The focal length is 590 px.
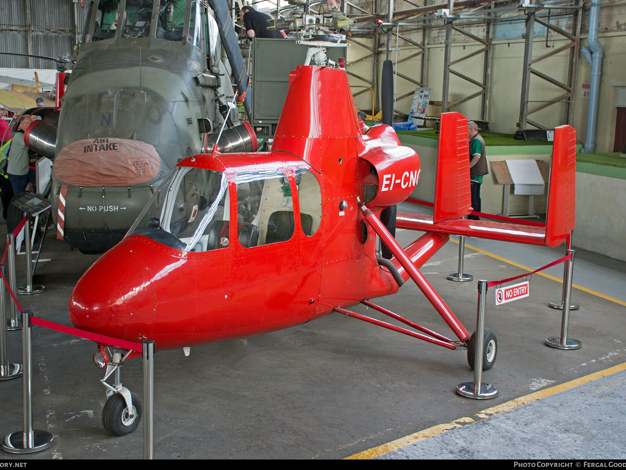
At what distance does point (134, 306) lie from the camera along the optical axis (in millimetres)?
4286

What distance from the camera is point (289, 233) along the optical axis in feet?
16.6

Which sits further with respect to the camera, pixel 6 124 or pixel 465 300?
pixel 6 124

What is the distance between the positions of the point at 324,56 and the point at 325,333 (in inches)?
118

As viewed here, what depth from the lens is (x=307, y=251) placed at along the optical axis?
5199mm

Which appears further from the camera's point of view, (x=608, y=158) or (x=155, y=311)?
(x=608, y=158)

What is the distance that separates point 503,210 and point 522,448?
29.7ft

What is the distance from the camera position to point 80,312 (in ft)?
13.9

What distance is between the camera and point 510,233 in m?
6.18

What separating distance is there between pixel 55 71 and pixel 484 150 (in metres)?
28.9

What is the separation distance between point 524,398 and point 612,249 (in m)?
5.91

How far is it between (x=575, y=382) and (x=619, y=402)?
449 millimetres

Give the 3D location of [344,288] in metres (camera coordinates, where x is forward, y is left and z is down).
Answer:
(5.71, -0.31, 0.51)

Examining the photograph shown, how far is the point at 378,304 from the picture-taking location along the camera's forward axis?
25.3ft

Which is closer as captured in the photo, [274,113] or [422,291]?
[422,291]

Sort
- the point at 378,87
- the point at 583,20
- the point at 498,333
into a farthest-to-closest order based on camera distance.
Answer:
the point at 378,87, the point at 583,20, the point at 498,333

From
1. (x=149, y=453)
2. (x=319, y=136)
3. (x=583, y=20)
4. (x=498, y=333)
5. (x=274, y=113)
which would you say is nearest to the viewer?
(x=149, y=453)

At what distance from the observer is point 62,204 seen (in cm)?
688

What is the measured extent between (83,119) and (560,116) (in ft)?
42.6

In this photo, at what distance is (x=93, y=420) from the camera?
4712mm

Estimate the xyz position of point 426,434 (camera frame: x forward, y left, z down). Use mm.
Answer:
(4578, -877, 1538)

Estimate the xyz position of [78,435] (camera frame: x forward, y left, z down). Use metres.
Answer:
(4.48, 1.78, 1.52)

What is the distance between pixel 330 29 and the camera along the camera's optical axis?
5681mm
